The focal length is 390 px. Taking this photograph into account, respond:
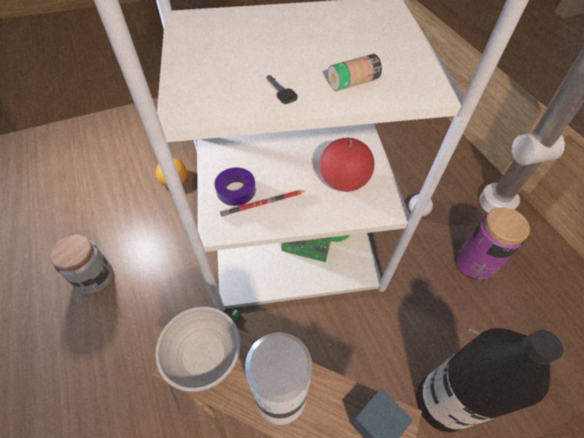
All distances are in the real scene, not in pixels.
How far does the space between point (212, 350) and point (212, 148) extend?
346mm

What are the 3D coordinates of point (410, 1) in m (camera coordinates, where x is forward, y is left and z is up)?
(1.032, -0.318, 0.582)

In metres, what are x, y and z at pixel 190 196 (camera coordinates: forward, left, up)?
(0.876, 0.232, 0.051)

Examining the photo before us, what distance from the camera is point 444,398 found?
529mm

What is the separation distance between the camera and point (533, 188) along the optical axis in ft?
2.807

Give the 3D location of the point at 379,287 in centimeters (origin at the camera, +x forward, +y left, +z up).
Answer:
(73.9, -16.9, -13.1)

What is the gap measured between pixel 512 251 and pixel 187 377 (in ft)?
1.853

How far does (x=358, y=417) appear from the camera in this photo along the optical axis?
366 mm

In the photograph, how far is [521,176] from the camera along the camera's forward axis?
0.763m

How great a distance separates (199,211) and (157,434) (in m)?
0.359

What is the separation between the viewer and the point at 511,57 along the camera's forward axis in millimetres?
2440

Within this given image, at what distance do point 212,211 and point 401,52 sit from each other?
0.330 metres

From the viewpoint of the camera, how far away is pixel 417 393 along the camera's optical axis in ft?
2.077

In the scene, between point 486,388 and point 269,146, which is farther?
point 269,146

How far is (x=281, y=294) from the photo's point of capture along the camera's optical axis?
2.388 feet

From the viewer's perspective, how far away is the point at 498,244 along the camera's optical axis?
2.156 ft

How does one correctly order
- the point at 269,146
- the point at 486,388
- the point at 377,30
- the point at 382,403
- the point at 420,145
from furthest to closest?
the point at 420,145 → the point at 269,146 → the point at 377,30 → the point at 486,388 → the point at 382,403

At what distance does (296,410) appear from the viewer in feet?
1.152

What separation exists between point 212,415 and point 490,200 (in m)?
0.696

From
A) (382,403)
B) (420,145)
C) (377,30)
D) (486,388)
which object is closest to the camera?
(382,403)

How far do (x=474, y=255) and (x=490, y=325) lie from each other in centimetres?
13.1

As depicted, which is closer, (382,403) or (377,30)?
(382,403)
